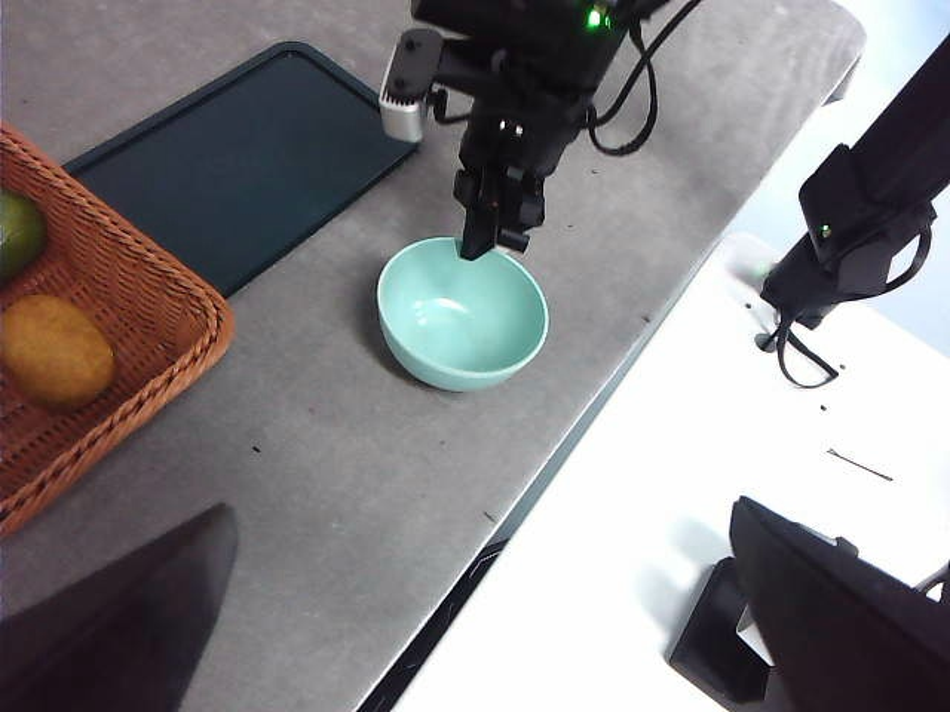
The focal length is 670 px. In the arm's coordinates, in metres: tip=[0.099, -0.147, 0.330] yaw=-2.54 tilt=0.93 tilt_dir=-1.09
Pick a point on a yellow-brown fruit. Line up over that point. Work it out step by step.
Yellow-brown fruit: at (52, 347)
Spot straight below the gripper: (400, 699)
Offset right in the image ≈ -0.212 m
Offset up in the image ≈ 0.170 m
Image right, in the arm's axes = (cos(yaw), sin(yaw)) = (cos(-2.54), sin(-2.54)) = (-0.824, -0.566)
Image up, in the arm's axes = (-sin(yaw), cos(yaw)) = (0.566, -0.824)
Move = offset right × image right + offset up × image up = -0.212 × (-0.824, -0.566) + 0.170 × (0.566, -0.824) = (0.271, -0.020) m
Target = tip + move = (0.099, -0.147) + (0.271, -0.020) = (0.370, -0.167) m
Distance to move = √(0.271² + (-0.020)²) = 0.272 m
Lined up to begin with (within 0.02 m)? 0.272 ≥ 0.02, so no
